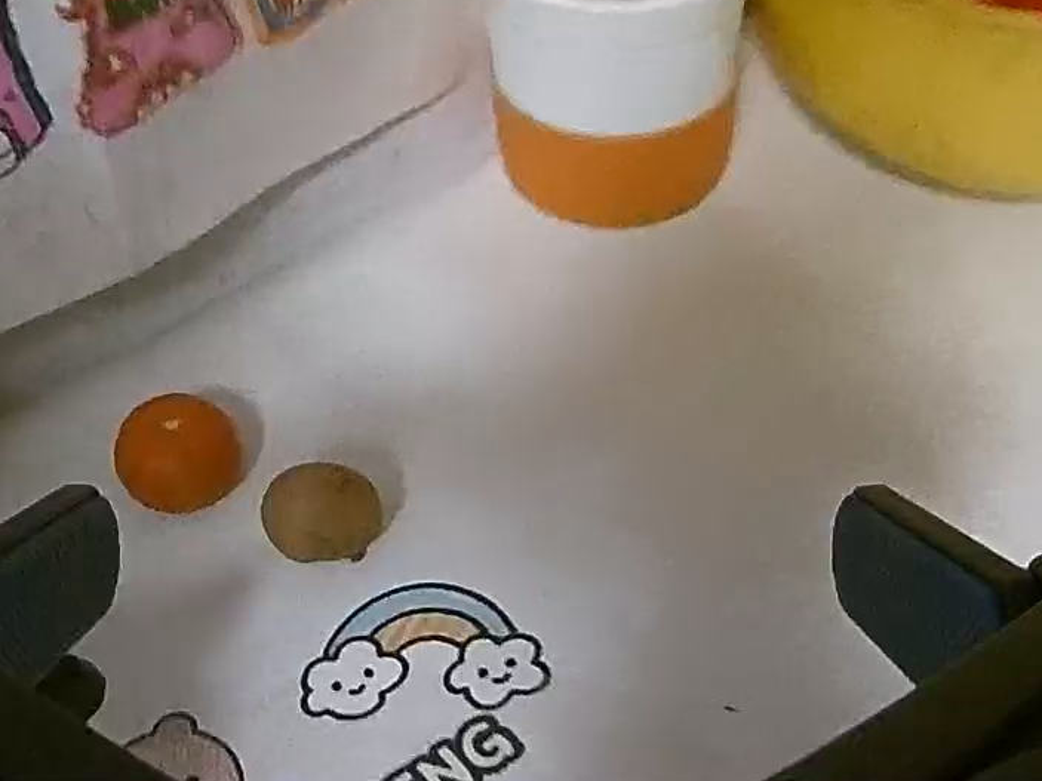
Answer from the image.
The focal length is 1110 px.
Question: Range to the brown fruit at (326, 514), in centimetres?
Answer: 26.0 centimetres

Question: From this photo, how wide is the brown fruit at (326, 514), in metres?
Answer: 0.030 metres

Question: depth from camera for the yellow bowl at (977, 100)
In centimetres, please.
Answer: 30.3 centimetres

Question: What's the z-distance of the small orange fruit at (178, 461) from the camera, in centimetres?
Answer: 27.4 centimetres

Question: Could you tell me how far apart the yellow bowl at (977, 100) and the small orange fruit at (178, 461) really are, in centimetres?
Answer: 24.6 centimetres

